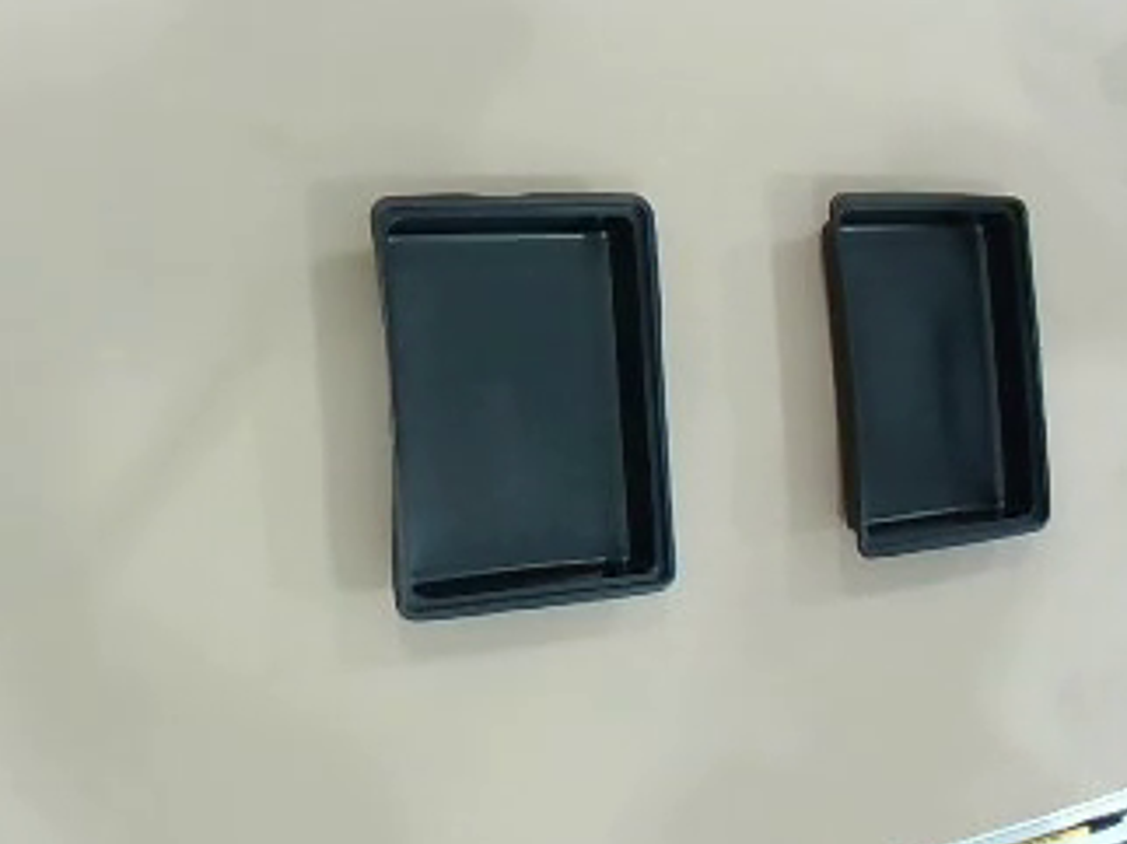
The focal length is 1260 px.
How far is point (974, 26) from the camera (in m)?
0.666
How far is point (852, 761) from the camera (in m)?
0.672
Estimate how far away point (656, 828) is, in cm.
64.0
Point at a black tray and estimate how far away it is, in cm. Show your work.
Position in the image: (523, 299)
Endpoints: (511, 198), (535, 603)
Size in the image = √((535 - 511)² + (603 - 198)²) = 406 px
True size ≈ 18.9 cm
Distance from the camera = focal length · true size / size in the image = 1260 · 18.9 / 406 = 58.7 cm
